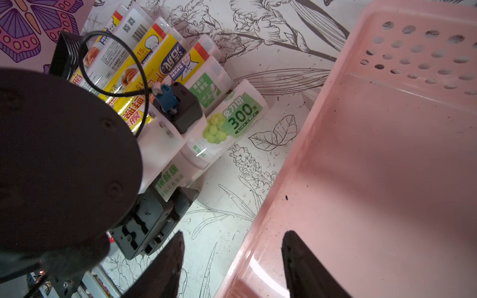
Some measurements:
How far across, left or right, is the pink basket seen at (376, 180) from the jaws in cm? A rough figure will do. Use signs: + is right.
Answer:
15
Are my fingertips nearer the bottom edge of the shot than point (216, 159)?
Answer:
yes
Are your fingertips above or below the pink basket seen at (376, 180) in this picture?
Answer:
below
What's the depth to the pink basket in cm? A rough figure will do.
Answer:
18
